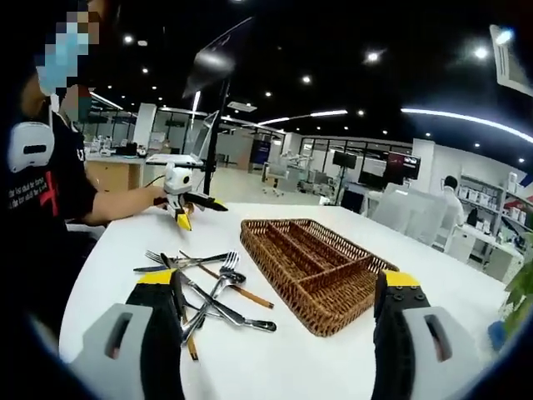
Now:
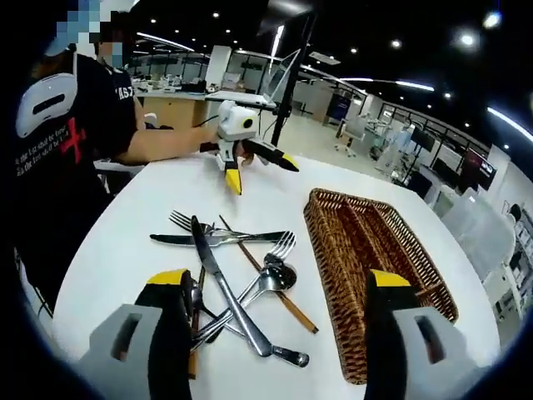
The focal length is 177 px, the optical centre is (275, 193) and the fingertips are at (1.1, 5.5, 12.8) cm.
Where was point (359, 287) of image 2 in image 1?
[296, 275]
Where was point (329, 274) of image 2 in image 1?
[268, 269]
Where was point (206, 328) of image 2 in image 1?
[193, 318]
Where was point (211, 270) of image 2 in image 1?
[184, 282]
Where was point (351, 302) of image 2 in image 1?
[292, 284]
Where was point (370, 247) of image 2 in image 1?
[297, 249]
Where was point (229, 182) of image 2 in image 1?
[181, 223]
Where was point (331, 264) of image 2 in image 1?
[269, 266]
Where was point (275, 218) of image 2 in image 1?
[219, 246]
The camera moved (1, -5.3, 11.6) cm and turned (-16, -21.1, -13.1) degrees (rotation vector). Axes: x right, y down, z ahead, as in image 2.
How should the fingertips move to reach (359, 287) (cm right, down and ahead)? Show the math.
Same point in image 1: (296, 275)
Lens distortion: too large to triangulate
Estimated depth ≈ 22.5 cm
Right of the camera ≈ 13.0 cm
Down from the camera ≈ 14.7 cm
From the fingertips = (right, down, depth) - fingertips = (13.0, 14.7, 22.5) - (1.1, 5.5, 12.8) = (11.9, 9.2, 9.7) cm
Would closing now pinch that exact spot? no
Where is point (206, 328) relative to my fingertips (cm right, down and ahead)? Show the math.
Same point in image 1: (193, 318)
Lens distortion: too large to triangulate
Estimated depth ≈ 13.8 cm
Right of the camera ≈ -7.6 cm
Down from the camera ≈ 14.6 cm
From the fingertips = (right, down, depth) - fingertips = (-7.6, 14.6, 13.8) - (1.1, 5.5, 12.8) = (-8.7, 9.1, 1.0) cm
Would closing now pinch that exact spot? no
